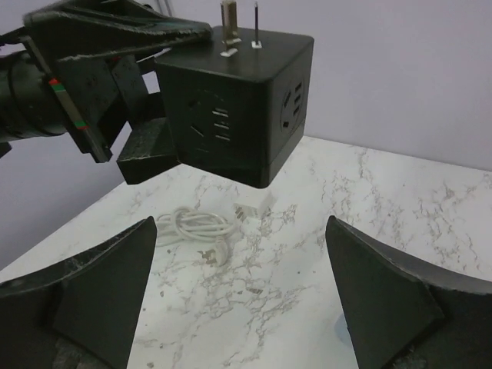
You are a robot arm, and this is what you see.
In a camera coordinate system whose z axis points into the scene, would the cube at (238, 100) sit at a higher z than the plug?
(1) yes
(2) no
2
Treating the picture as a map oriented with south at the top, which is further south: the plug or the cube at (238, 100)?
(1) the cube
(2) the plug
1
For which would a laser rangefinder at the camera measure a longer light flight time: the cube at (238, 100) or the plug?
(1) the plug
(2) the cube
1
